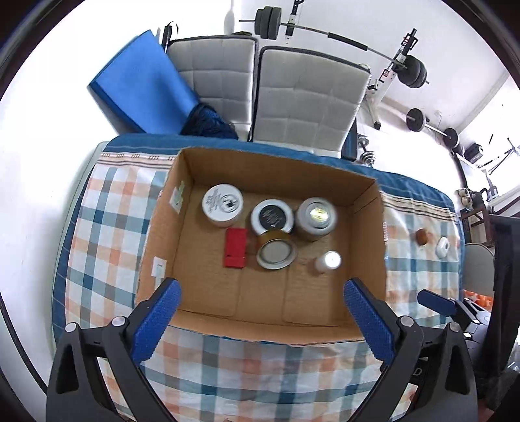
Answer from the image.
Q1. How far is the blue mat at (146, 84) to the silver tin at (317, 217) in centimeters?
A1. Somewhere around 67.2 centimetres.

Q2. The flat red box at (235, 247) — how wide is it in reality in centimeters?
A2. My estimate is 3.8 centimetres.

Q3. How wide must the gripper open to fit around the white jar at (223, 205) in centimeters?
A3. Probably around 7.1 centimetres.

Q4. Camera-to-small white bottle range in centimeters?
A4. Its depth is about 30.9 centimetres.

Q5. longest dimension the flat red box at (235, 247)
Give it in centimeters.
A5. I make the flat red box at (235, 247) about 6.9 centimetres.

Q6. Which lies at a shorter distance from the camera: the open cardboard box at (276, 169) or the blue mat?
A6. The open cardboard box.

